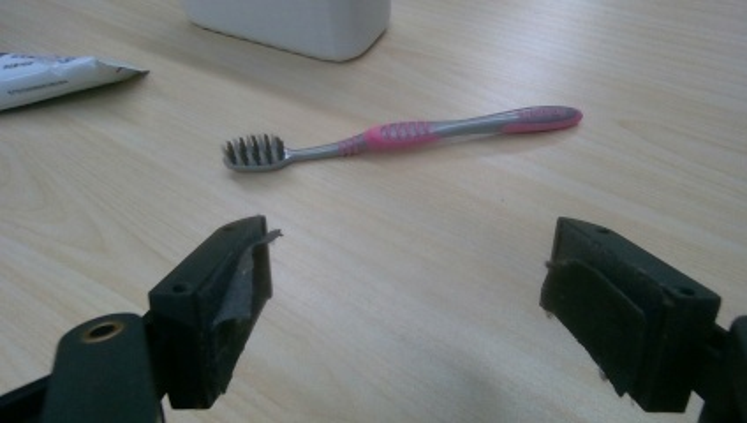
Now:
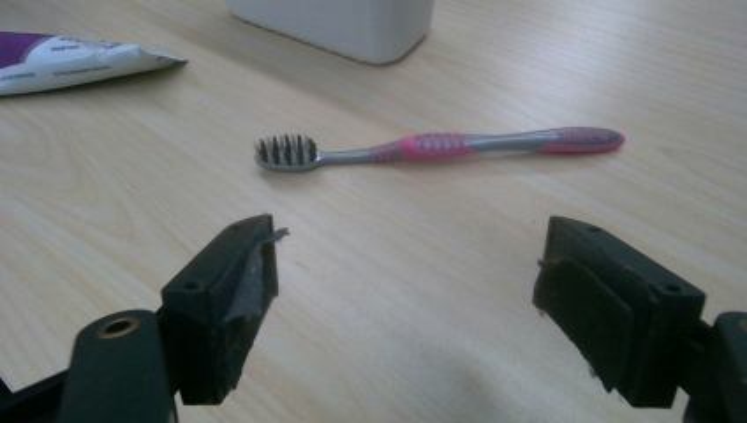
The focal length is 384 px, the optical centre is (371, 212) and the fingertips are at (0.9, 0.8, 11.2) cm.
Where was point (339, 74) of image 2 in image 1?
[302, 74]
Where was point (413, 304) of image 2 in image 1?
[390, 288]
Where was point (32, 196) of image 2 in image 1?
out of view
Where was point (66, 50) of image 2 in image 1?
[19, 67]
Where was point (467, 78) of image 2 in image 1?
[429, 68]
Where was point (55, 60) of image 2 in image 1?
[9, 78]
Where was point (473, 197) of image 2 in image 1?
[442, 182]
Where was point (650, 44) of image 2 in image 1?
[601, 25]
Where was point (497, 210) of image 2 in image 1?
[466, 192]
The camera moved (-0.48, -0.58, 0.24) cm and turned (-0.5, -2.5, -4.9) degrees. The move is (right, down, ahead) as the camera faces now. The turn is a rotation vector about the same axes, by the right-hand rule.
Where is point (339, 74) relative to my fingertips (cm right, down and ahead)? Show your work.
In image 1: (302, 74)
Lens distortion: small
With the camera's turn undone = (302, 74) rotated by (0.5, 2.5, 4.9) degrees = (331, 66)
Parallax in x = 331 - 339 = -8 px, too small to triangulate
Estimated depth: about 22.9 cm
Right of the camera = (x - centre x) * depth / focal length = (339 - 371) * 22.9 / 384 = -1.9 cm
Down from the camera = (y - centre y) * depth / focal length = (74 - 212) * 22.9 / 384 = -8.2 cm
Offset = (right, down, depth) - fingertips = (-1.9, -8.2, 22.9) - (0.9, 0.8, 11.2) = (-2.8, -9.0, 11.7) cm
Between the fingers? no
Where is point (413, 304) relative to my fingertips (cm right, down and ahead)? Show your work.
In image 1: (390, 288)
Lens distortion: small
With the camera's turn undone = (390, 288) rotated by (0.5, 2.5, 4.9) degrees = (400, 287)
Parallax in y = 287 - 304 = -17 px
Pixels from centre = 287 - 212 = 75 px
Depth = (focal length * move down - pixels from centre * move ahead) / parallax = (384 * (-0.58) - 75 * 0.24) / (-17) = (-222.72 - 18) / (-17) = -240.72 / (-17) = 14.2 cm
Right of the camera = (x - centre x) * depth / focal length = (413 - 371) * 14.2 / 384 = 1.6 cm
Down from the camera = (y - centre y) * depth / focal length = (304 - 212) * 14.2 / 384 = 3.4 cm
Offset = (right, down, depth) - fingertips = (1.6, 3.4, 14.2) - (0.9, 0.8, 11.2) = (0.7, 2.6, 3.0) cm
Between the fingers? no
